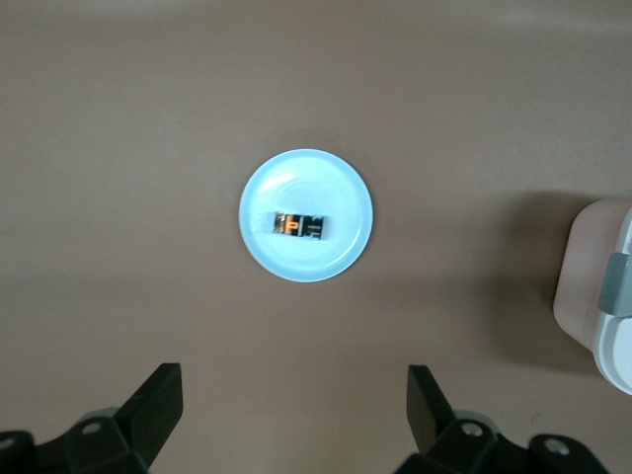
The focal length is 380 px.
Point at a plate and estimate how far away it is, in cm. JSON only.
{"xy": [310, 183], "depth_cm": 53.6}
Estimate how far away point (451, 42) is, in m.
0.514
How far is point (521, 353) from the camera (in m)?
0.562
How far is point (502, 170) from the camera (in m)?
0.531
